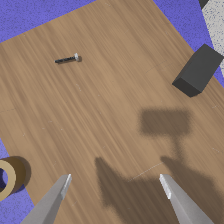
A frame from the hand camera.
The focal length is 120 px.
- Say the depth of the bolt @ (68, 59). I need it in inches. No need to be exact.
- 8 in
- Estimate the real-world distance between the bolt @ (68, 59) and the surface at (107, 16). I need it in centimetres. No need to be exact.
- 12 cm
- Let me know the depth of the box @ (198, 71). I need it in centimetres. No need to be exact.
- 18 cm
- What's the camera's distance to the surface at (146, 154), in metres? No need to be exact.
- 0.18 m
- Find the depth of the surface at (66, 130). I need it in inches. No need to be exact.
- 7 in
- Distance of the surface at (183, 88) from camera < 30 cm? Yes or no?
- yes
